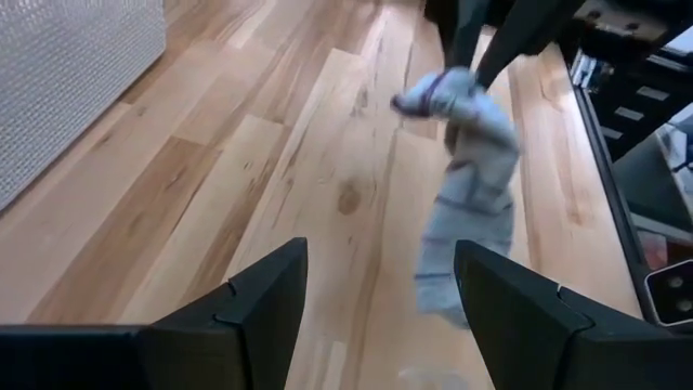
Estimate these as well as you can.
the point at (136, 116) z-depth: 11 inches
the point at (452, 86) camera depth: 6 inches
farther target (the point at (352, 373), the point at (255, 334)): the point at (352, 373)
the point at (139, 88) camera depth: 12 inches
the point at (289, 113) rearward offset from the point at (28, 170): 4 inches
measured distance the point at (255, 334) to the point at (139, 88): 12 inches
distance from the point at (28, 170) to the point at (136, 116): 3 inches
